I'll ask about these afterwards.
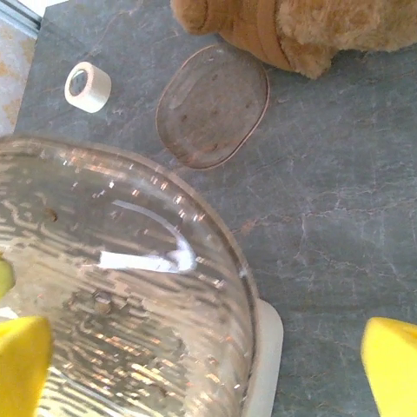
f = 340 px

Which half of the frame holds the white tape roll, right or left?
left
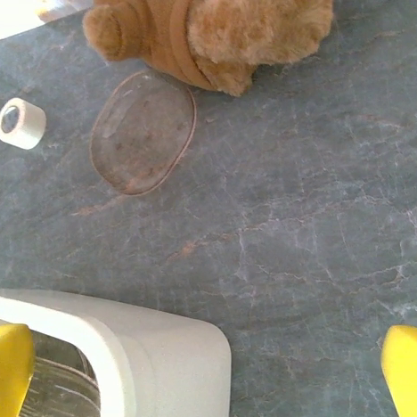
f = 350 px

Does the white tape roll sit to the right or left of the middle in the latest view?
left
